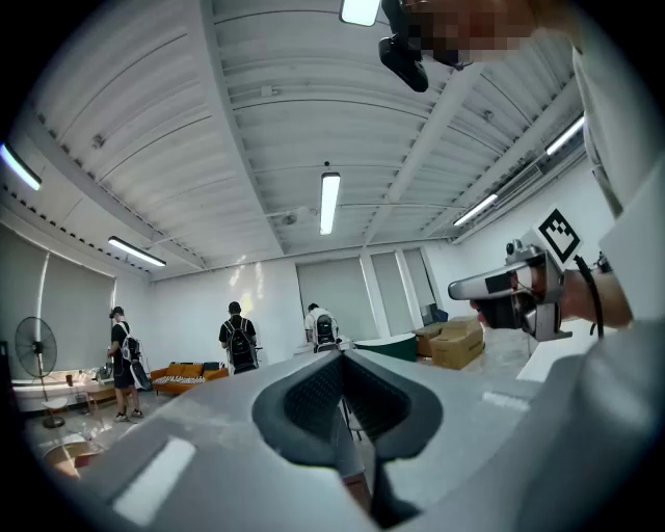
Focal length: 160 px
The distance from the camera to pixel <397, 241> is 3.57 m.
The picture puts pixel <347, 292> at a depth of 3.37 m.
Looking through the camera, pixel <264, 219> is about 1.93 m away.
Going straight from pixel <301, 242> to pixel <374, 221> covers 1.52 m.
Pixel <257, 274> and pixel <347, 292> sit about 1.98 m from each other.
In this photo, of pixel <437, 178> and pixel <374, 221>, the more distant one is pixel <374, 221>.
distance from pixel <264, 219> to pixel <437, 178> is roughly 2.58 m
